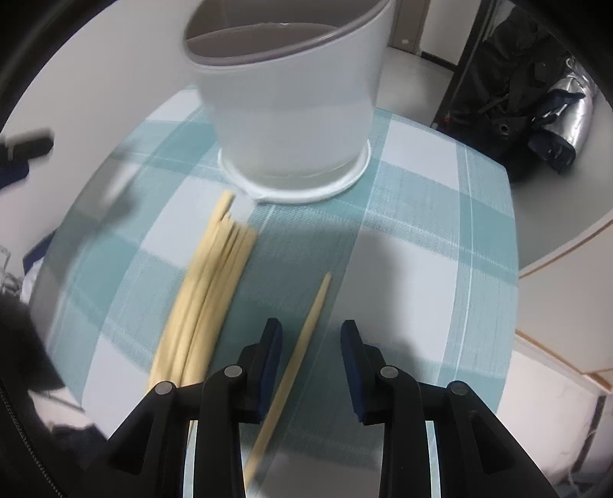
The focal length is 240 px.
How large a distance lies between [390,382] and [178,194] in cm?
18.7

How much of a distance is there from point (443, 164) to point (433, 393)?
0.195 m

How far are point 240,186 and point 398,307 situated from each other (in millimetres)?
130

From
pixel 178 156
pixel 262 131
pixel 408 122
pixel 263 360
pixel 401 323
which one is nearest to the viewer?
pixel 263 360

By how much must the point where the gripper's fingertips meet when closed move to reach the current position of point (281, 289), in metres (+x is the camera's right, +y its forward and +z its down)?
(-0.019, 0.005, -0.023)

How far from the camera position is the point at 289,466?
0.095m

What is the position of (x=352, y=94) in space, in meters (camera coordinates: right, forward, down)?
(0.018, 0.087, -0.079)

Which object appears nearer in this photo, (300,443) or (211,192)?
(300,443)

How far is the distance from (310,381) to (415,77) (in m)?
1.768

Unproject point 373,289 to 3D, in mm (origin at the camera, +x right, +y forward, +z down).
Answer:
(36, 136, 14)

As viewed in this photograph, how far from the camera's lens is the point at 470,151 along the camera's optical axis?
0.630 ft

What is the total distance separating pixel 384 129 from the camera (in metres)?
0.195

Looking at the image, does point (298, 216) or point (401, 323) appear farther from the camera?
point (298, 216)

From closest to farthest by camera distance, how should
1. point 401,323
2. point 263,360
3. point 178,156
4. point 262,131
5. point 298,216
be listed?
point 263,360 → point 262,131 → point 401,323 → point 298,216 → point 178,156

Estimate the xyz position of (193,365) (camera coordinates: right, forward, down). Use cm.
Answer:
(-6.6, 11.1, 5.5)

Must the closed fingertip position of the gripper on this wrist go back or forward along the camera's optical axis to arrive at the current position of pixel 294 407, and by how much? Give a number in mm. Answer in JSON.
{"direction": "back", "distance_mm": 19}

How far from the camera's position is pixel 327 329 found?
127 millimetres

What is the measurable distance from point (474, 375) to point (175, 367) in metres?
0.183

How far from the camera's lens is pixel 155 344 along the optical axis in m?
0.118

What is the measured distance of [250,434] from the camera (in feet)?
0.334

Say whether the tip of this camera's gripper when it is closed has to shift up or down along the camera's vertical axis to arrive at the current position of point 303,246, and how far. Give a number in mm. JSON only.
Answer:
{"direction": "up", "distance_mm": 48}

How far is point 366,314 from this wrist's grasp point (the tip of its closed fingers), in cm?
3.1

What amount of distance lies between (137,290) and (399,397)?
16.4 centimetres

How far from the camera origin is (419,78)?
3.562ft

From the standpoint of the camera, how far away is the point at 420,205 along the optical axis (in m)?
0.161

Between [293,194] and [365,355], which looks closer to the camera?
[365,355]

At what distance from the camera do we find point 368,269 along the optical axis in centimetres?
14.1
